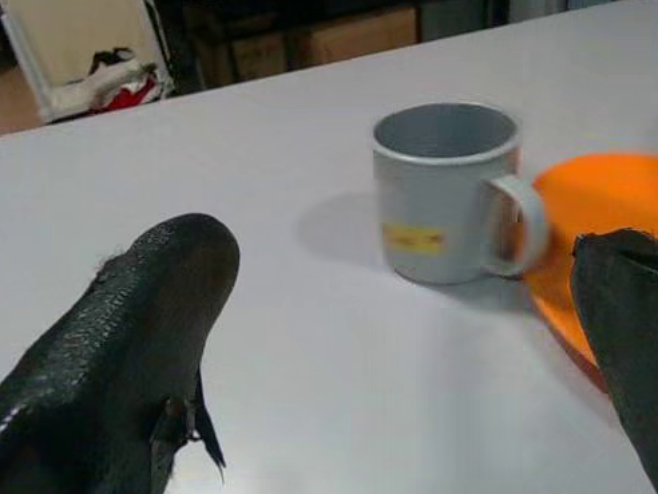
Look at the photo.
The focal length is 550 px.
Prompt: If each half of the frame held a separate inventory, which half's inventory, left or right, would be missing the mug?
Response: left

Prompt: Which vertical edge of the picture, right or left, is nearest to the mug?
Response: right

